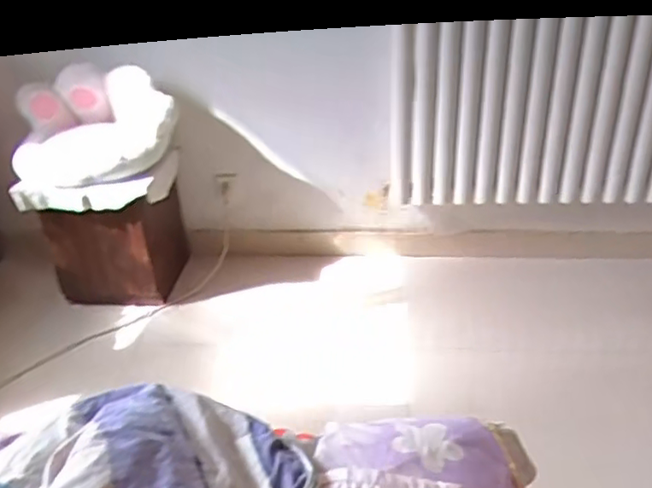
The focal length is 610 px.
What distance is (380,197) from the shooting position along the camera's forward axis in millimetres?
1760

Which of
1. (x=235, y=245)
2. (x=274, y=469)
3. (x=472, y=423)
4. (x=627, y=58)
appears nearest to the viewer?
(x=274, y=469)

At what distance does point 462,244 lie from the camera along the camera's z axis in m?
1.917

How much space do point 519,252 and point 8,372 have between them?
1.603 m

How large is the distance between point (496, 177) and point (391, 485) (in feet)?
3.606

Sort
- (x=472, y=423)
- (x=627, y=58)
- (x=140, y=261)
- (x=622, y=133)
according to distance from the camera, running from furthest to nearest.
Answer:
(x=140, y=261) > (x=622, y=133) > (x=627, y=58) > (x=472, y=423)

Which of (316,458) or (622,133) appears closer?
(316,458)

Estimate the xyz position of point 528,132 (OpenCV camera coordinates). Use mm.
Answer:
(497, -274, 1502)

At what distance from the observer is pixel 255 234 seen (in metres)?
1.944

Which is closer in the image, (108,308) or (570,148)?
(570,148)

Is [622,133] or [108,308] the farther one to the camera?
[108,308]

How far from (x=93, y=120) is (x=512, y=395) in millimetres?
1431

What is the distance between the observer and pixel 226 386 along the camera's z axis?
66.93 inches

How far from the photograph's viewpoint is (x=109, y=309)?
1834mm

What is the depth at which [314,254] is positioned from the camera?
2.013 m

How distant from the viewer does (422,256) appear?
1.898 m

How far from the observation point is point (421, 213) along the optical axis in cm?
182.5

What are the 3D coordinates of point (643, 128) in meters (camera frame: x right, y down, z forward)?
(0.799, -0.291, 1.541)

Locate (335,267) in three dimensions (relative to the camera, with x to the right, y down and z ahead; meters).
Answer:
(0.029, 0.072, 1.874)

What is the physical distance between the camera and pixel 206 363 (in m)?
1.707

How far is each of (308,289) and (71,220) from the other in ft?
2.269

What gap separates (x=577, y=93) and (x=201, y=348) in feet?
3.794

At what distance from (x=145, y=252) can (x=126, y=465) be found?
3.763ft
